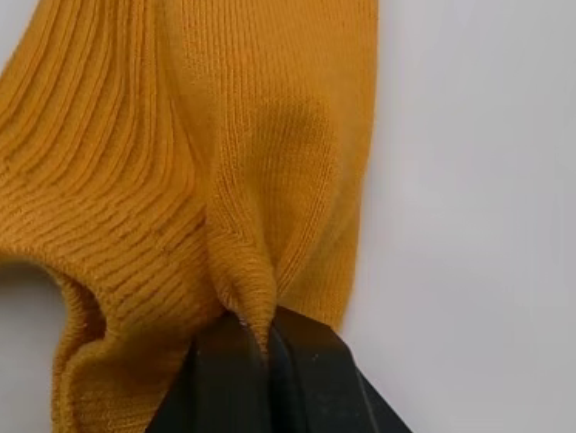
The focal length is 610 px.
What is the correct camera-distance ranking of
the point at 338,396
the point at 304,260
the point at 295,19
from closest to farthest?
the point at 338,396 → the point at 304,260 → the point at 295,19

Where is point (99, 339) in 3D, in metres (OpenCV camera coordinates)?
(-0.027, 0.018, 0.084)

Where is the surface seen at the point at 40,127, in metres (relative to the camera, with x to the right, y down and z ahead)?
(-0.041, -0.015, 0.098)

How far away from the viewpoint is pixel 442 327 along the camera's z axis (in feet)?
0.362

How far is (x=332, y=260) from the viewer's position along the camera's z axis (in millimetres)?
104

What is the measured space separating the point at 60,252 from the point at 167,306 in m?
0.017

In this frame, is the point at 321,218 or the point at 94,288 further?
the point at 321,218

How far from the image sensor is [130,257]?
85mm

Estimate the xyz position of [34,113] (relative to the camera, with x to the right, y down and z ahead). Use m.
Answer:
(-0.042, -0.017, 0.098)

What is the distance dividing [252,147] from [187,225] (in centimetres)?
1.7

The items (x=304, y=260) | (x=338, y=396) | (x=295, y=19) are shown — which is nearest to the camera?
(x=338, y=396)

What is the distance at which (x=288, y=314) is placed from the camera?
0.284 ft

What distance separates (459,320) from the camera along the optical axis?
0.369 ft

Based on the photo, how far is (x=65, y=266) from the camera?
0.264 ft

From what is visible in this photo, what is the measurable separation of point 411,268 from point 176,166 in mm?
46

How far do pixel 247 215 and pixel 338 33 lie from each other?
0.171ft

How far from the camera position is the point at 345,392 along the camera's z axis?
6.9 centimetres

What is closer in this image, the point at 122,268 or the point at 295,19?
the point at 122,268

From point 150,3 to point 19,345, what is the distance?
68 mm

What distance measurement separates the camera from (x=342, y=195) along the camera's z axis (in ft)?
0.355

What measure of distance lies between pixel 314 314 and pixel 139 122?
4.4 cm

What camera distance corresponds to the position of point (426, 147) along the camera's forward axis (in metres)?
0.125

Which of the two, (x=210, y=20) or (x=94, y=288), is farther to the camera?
(x=210, y=20)
